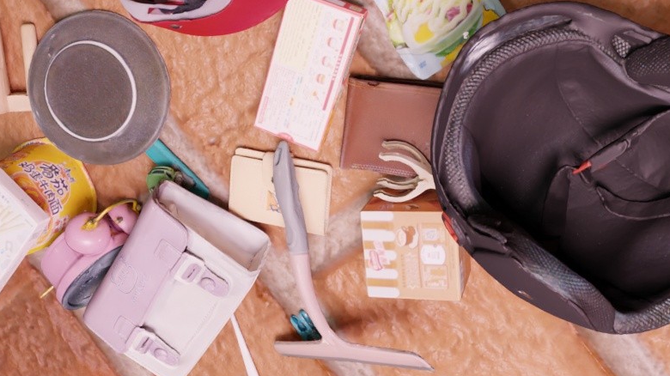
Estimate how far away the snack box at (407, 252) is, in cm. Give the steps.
Endpoints: (429, 189), (429, 300)
True span ≈ 11.2 cm
Span in the image = 300 - 189 = 111 px
Focal length ≈ 790 px
Distance from the camera = focal length × true span / span in the image = 790 × 11.2 / 111 = 79.7 cm
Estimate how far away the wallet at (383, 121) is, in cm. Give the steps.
Endpoints: (394, 78), (384, 174)
True span ≈ 9.7 cm
Span in the image = √((394 - 384)² + (174 - 78)²) = 97 px
Distance from the camera = focal length × true span / span in the image = 790 × 9.7 / 97 = 79.0 cm
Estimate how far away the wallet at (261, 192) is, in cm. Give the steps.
Endpoints: (229, 180), (330, 201)
True span ≈ 11.3 cm
Span in the image = √((330 - 229)² + (201 - 180)²) = 103 px
Distance from the camera = focal length × true span / span in the image = 790 × 11.3 / 103 = 86.7 cm
